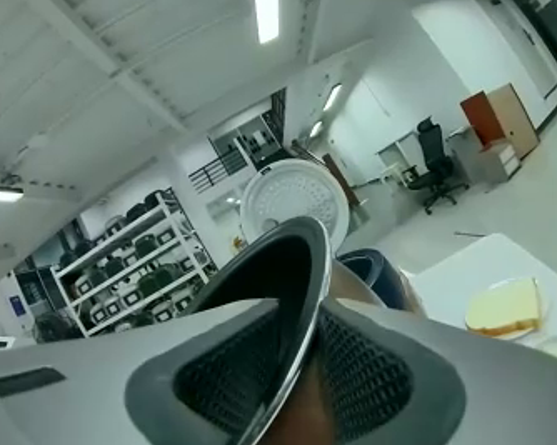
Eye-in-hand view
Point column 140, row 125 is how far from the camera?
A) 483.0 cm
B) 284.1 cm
B) 284.1 cm
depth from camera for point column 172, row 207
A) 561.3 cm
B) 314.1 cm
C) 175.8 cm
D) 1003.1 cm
B) 314.1 cm
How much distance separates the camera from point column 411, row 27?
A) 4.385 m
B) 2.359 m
B) 2.359 m
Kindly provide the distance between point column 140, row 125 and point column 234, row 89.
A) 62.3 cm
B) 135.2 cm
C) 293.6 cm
B) 135.2 cm
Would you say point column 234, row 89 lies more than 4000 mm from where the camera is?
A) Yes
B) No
B) No
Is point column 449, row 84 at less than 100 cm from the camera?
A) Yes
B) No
B) No
